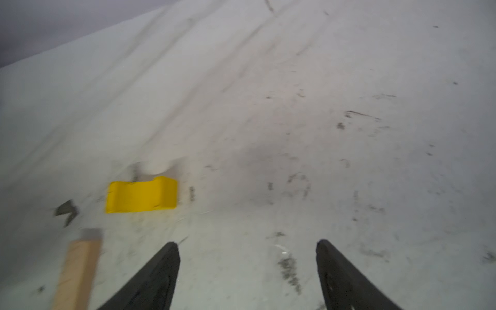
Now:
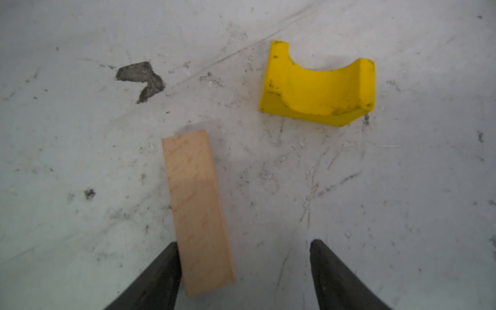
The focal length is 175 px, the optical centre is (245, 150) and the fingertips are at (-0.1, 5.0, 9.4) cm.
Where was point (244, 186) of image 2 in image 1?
[119, 264]
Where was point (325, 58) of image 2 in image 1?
[167, 163]
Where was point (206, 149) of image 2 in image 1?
[86, 250]
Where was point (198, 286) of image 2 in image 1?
out of view
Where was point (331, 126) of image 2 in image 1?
[169, 209]
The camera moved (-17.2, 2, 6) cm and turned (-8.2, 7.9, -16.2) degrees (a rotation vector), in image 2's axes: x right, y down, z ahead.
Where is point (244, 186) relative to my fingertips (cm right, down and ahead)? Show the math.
Match in image 1: (119, 264)
Lens distortion: small
Corrected for the turn = (119, 264) rotated by (8.2, -7.9, 16.2) degrees = (63, 199)
Parallax in x = 63 - 244 = -181 px
Pixels from centre = 63 - 245 = -182 px
Depth = (focal length · move right - pixels from centre · move ahead) / parallax = (175 · (-17.2) - (-182) · 6) / (-181) = (-3010 - (-1092)) / (-181) = -1918 / (-181) = 10.6 cm
Right of the camera = (x - centre x) · depth / focal length = (244 - 245) · 10.6 / 175 = -0.1 cm
Down from the camera = (y - centre y) · depth / focal length = (186 - 150) · 10.6 / 175 = 2.2 cm
From the fingertips = (right, down, depth) - fingertips = (-0.1, 2.2, 10.6) - (-0.1, 5.0, 9.4) = (0.0, -2.8, 1.2) cm
Between the fingers? no
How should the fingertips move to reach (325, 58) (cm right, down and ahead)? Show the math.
Match in image 1: (167, 163)
Lens distortion: small
Corrected for the turn = (167, 163) rotated by (8.2, -7.9, 16.2) degrees = (138, 110)
Parallax in x = 138 - 325 = -187 px
Pixels from centre = 138 - 245 = -107 px
Depth = (focal length · move right - pixels from centre · move ahead) / parallax = (175 · (-17.2) - (-107) · 6) / (-187) = (-3010 - (-642)) / (-187) = -2368 / (-187) = 12.7 cm
Right of the camera ≈ 5.9 cm
Down from the camera ≈ -6.2 cm
From the fingertips = (right, down, depth) - fingertips = (5.9, -6.2, 12.7) - (-0.1, 5.0, 9.4) = (6.0, -11.2, 3.3) cm
Between the fingers? no
